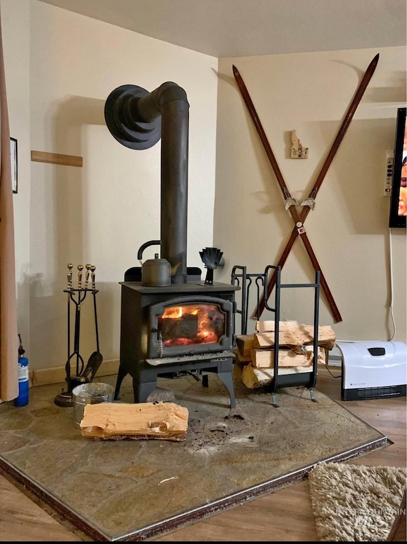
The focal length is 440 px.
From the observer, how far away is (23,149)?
267cm

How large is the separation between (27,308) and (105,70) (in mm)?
1673

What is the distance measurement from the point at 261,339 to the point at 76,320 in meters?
1.12

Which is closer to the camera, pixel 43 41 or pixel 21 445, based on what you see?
pixel 21 445

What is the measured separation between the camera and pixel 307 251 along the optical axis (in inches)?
132

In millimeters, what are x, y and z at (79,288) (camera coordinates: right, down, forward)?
(-760, 101, 2680)

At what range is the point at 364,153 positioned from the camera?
3.25m

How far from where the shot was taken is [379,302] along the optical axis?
328 cm

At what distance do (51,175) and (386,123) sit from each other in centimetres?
240

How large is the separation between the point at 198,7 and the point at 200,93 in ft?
2.34

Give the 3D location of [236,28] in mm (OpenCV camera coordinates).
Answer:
(222, -1648, 2965)

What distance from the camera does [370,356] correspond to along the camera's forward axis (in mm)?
2697

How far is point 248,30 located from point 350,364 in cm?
231

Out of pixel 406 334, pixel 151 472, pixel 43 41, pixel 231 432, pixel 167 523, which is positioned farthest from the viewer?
pixel 406 334

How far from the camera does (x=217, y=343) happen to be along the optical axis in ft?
8.00

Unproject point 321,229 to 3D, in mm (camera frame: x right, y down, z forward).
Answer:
(901, -325, 3346)

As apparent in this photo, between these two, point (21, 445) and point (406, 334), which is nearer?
point (21, 445)

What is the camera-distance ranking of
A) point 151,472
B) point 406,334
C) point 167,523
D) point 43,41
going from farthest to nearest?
point 406,334, point 43,41, point 151,472, point 167,523

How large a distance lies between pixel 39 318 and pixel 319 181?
2.21 metres

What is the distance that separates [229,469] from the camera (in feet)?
6.07

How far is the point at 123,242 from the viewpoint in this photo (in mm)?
3123

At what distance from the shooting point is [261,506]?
1642 mm

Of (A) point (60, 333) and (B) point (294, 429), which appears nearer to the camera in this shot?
(B) point (294, 429)
